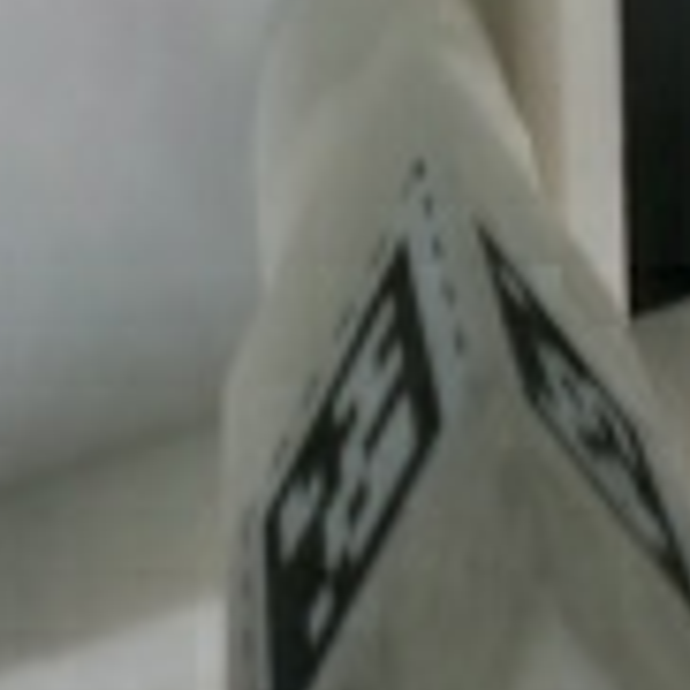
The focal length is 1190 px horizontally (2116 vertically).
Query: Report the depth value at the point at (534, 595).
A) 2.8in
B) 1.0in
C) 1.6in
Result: A
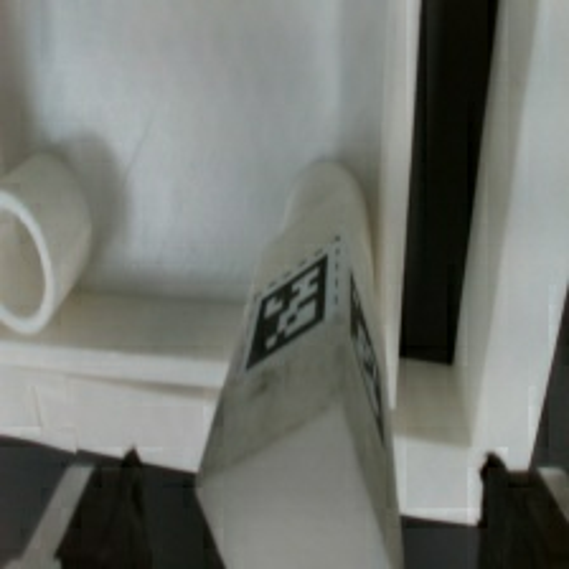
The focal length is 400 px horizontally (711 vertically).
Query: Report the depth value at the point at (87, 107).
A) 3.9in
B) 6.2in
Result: B
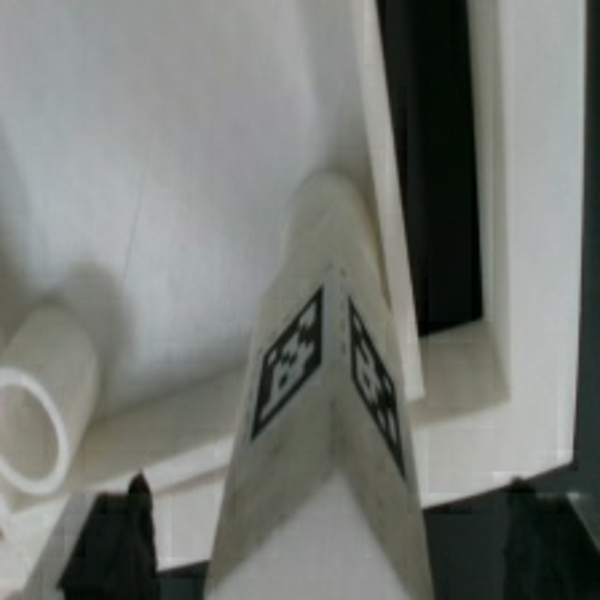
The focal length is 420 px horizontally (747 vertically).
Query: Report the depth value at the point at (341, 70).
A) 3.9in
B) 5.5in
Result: B
